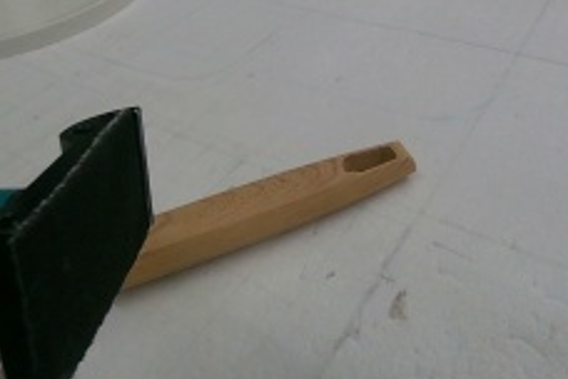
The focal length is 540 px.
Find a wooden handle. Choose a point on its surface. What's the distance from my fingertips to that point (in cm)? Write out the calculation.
Where the fingertips would meet: pixel (351, 145), depth ≈ 11.2 cm
Wooden handle: pixel (232, 220), depth ≈ 18.6 cm
Forward = object depth − fingertip depth = 18.6 − 11.2 = 7.4 cm
Right of the fingertips ≈ -3.5 cm
Down from the fingertips ≈ 3.0 cm
Straight-line distance = √(forward² + right² + down²) = √(7.4² + (-3.5)² + 3.0²) = 8.7 cm
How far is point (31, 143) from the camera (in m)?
0.259
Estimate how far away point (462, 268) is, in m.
0.182
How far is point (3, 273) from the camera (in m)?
0.060
